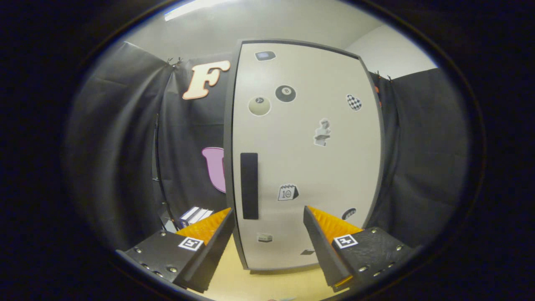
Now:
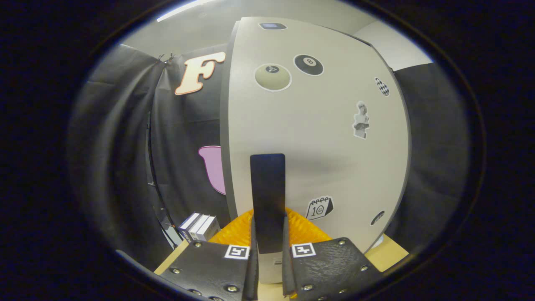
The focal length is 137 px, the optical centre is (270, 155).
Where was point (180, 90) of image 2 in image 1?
[187, 95]
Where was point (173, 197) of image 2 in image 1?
[175, 192]
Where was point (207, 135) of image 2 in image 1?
[210, 138]
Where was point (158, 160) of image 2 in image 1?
[164, 158]
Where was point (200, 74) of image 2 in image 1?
[206, 81]
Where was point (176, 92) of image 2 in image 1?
[184, 96]
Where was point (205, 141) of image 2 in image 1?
[208, 142]
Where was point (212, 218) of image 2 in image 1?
[210, 212]
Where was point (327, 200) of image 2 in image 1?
[293, 187]
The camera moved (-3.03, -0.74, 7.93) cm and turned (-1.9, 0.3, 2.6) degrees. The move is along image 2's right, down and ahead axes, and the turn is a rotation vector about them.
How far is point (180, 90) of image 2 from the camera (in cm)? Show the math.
In image 1: (187, 95)
Lens distortion: too large to triangulate
Estimated depth ≈ 55.4 cm
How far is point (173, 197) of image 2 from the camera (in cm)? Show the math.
In image 1: (175, 192)
Lens distortion: too large to triangulate
Estimated depth ≈ 58.8 cm
